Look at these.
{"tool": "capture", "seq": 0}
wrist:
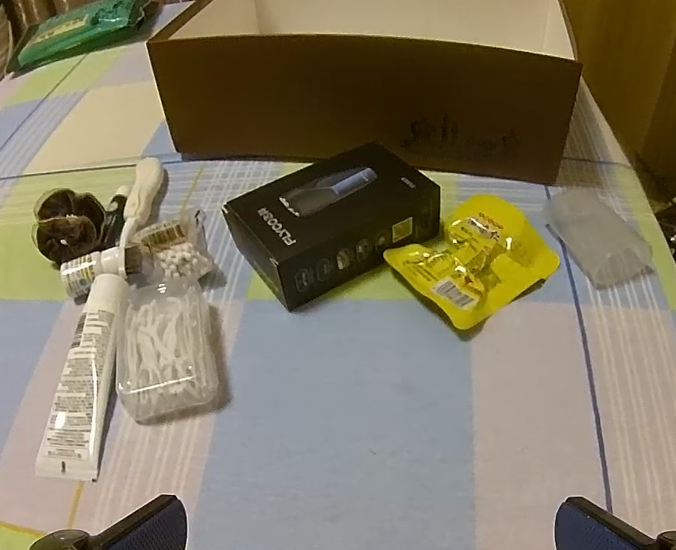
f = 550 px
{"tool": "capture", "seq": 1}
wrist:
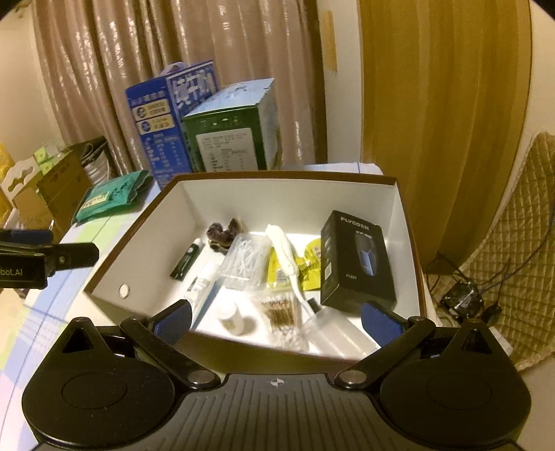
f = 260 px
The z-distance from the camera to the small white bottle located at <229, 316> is 0.283 m.
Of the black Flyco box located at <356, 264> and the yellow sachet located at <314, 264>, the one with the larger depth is the yellow sachet.
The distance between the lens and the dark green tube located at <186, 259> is 0.407 m.
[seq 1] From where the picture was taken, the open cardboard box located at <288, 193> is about 0.372 m away.
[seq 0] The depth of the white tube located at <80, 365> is 0.329 m.
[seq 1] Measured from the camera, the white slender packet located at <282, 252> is 0.367 m away.
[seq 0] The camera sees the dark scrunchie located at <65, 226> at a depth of 0.387 m.
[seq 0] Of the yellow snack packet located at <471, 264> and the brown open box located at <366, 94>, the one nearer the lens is the yellow snack packet.
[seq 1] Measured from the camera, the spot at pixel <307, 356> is 0.166 m away.
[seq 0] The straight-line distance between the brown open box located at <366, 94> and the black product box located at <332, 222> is 0.129 m.
